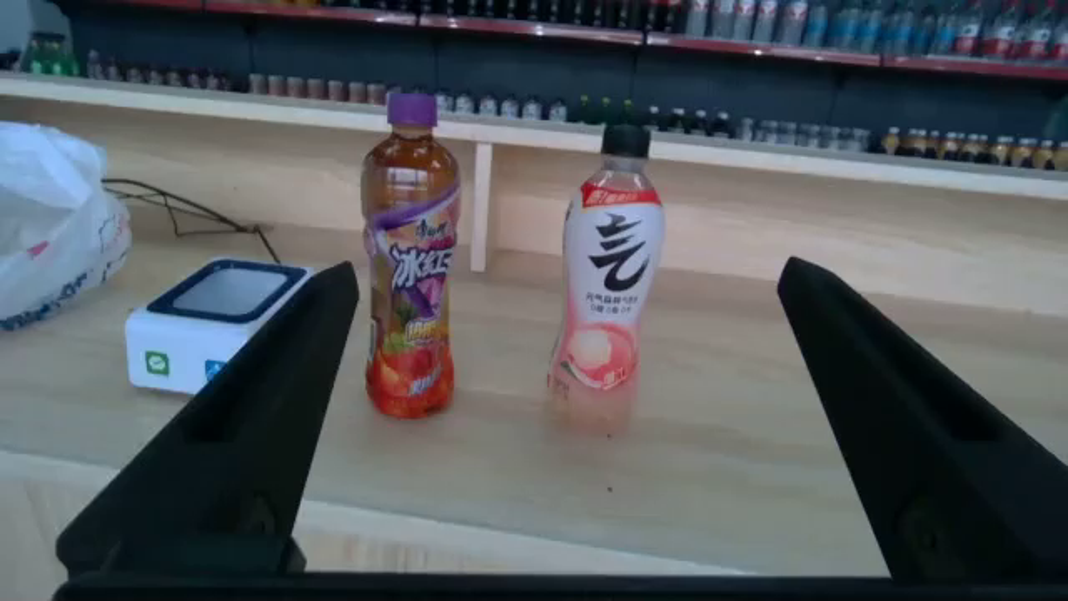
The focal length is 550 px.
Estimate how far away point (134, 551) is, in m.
0.060
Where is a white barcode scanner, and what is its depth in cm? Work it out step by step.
Location: (216, 321)
Opposite edges: (133, 385), (253, 262)
Size in pixels = √((253 - 133)² + (385 - 262)²) = 172 px
Physical size ≈ 12.5 cm
Distance = focal length · physical size / size in pixels = 550 · 12.5 / 172 = 40.0 cm
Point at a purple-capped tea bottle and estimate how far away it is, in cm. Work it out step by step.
Location: (411, 252)
Opposite edges: (410, 94), (410, 418)
Size in pixels = 418 - 94 = 324 px
Physical size ≈ 21.2 cm
Distance = focal length · physical size / size in pixels = 550 · 21.2 / 324 = 36.0 cm
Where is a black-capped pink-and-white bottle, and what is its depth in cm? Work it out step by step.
Location: (609, 279)
Opposite edges: (593, 426), (625, 125)
Size in pixels = √((625 - 593)² + (426 - 125)²) = 303 px
Physical size ≈ 20.4 cm
Distance = focal length · physical size / size in pixels = 550 · 20.4 / 303 = 37.0 cm
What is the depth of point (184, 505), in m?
0.066
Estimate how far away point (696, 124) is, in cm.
183.9
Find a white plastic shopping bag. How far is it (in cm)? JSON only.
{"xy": [54, 226], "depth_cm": 52.7}
